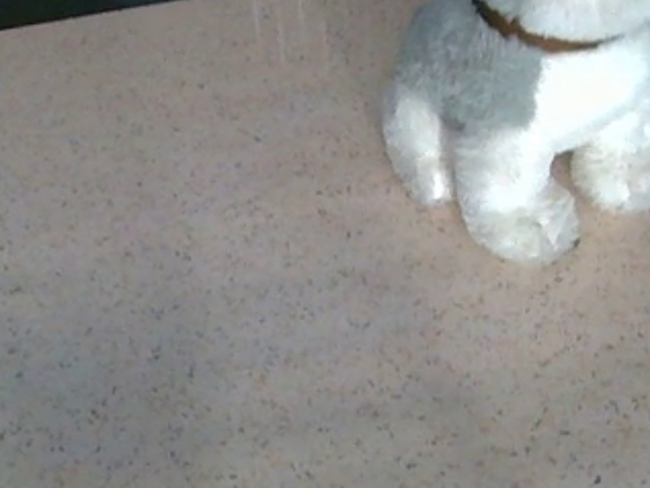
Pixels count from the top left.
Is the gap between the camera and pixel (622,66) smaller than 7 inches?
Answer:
no
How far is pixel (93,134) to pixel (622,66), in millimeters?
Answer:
333 millimeters
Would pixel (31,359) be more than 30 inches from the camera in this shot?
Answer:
no
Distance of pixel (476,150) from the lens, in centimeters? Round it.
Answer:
41 centimeters
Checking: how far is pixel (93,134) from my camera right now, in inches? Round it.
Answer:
21 inches
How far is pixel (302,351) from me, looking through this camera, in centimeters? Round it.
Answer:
41 centimeters
